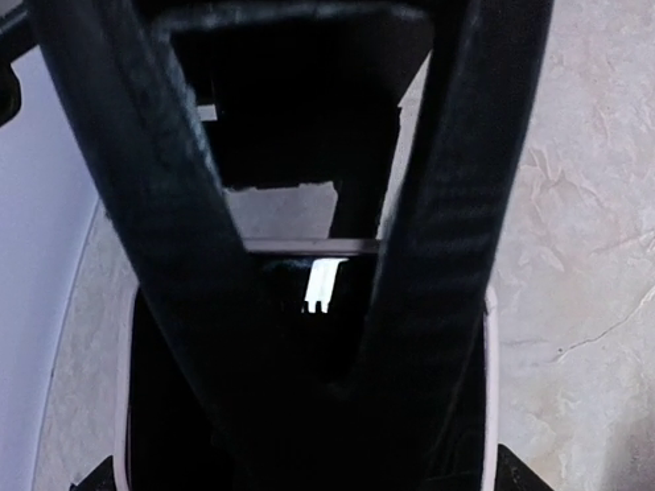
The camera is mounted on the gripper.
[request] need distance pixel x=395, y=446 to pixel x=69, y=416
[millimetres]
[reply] 485 mm
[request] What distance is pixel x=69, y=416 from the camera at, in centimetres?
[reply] 42.3 cm
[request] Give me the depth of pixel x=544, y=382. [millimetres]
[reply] 223 mm
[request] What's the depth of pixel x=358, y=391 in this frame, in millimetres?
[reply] 57 mm
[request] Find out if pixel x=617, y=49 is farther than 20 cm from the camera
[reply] yes
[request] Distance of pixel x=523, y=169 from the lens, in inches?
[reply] 10.6 in
